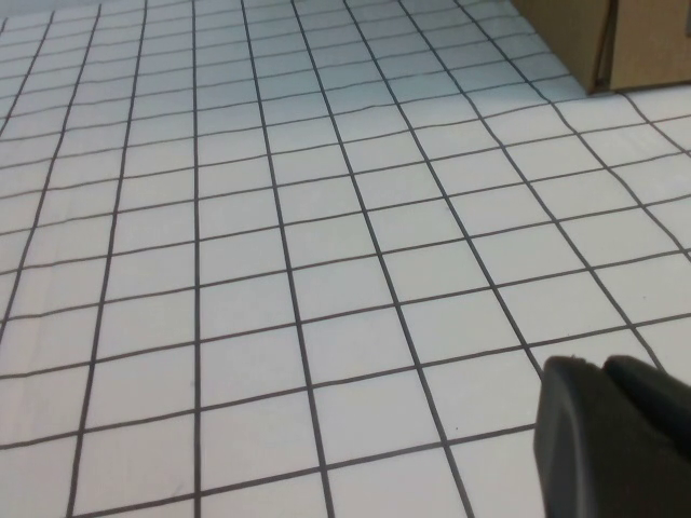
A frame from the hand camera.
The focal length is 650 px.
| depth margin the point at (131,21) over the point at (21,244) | 26.0 cm. |
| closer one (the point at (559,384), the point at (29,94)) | The point at (559,384). |
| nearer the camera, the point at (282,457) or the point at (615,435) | The point at (615,435). |
